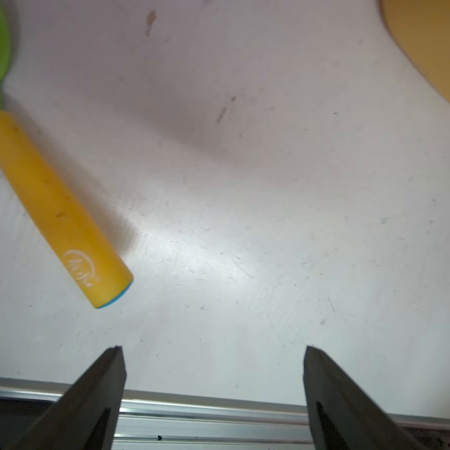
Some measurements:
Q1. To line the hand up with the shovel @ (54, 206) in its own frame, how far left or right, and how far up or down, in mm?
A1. It's 76 millimetres to the left and 39 millimetres up in the gripper's frame.

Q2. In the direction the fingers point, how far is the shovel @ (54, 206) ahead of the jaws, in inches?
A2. 1.9 inches from the fingertips.

